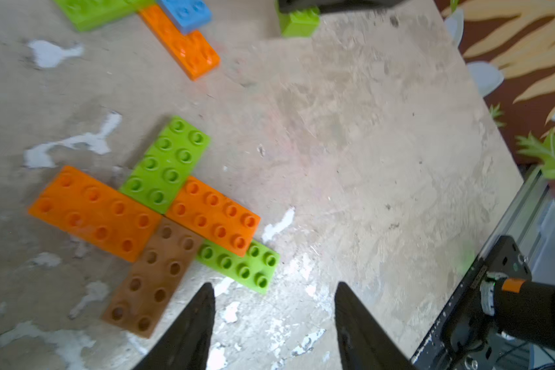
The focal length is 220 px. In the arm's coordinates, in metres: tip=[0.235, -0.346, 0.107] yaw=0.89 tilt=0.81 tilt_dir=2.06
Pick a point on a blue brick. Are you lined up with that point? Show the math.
Blue brick: pixel (180, 1)
Going straight down, the gripper lands at: (235, 268)
Error right in the image ≈ -0.061 m
Error up in the image ≈ 0.202 m
Image right, in the arm's axes = (cos(yaw), sin(yaw)) = (cos(0.89), sin(0.89)) = (0.629, 0.777)
Image up, in the arm's axes = (-sin(yaw), cos(yaw)) = (-0.777, 0.629)
Move = error right × image right + error up × image up = -0.061 × (0.629, 0.777) + 0.202 × (-0.777, 0.629) = (-0.195, 0.080) m
Goal = tip + move = (0.235, -0.346) + (-0.195, 0.080) = (0.040, -0.266) m
Length of the move = √((-0.195)² + 0.080²) = 0.211 m
Lined up (within 0.02 m)? 0.211 ≥ 0.02, so no
